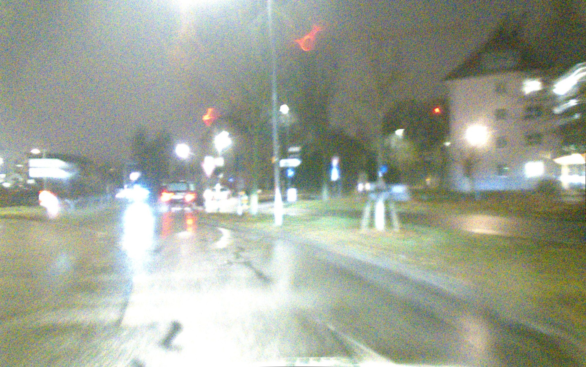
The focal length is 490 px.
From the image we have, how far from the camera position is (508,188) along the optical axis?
51.2m

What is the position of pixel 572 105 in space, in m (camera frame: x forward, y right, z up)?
(16.60, 9.24, 2.42)

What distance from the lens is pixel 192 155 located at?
89.3ft

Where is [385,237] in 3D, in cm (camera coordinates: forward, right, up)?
(1316, 235, -144)

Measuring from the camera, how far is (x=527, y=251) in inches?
406

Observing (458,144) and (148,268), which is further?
(458,144)

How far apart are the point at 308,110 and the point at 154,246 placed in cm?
1051

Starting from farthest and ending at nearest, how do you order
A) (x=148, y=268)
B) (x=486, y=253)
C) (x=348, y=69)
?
(x=348, y=69), (x=486, y=253), (x=148, y=268)

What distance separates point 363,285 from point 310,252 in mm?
3913

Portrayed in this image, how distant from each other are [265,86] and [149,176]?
35169mm

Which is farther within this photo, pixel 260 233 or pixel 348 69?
pixel 260 233

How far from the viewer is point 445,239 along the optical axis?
503 inches

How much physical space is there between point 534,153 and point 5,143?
46090mm

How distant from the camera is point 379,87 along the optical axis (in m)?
13.9

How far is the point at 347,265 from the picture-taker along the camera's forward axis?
9.65m

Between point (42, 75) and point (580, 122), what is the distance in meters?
26.7

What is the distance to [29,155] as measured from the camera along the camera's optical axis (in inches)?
1089

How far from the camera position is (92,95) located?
28.8m

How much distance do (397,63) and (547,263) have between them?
6.86 meters

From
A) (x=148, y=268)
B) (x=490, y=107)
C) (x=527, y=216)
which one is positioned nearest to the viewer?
(x=148, y=268)

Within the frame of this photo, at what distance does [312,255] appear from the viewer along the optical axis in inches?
423

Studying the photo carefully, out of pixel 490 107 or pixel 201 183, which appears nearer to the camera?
pixel 201 183

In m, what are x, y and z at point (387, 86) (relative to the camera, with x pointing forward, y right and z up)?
(13.62, 2.48, 2.47)
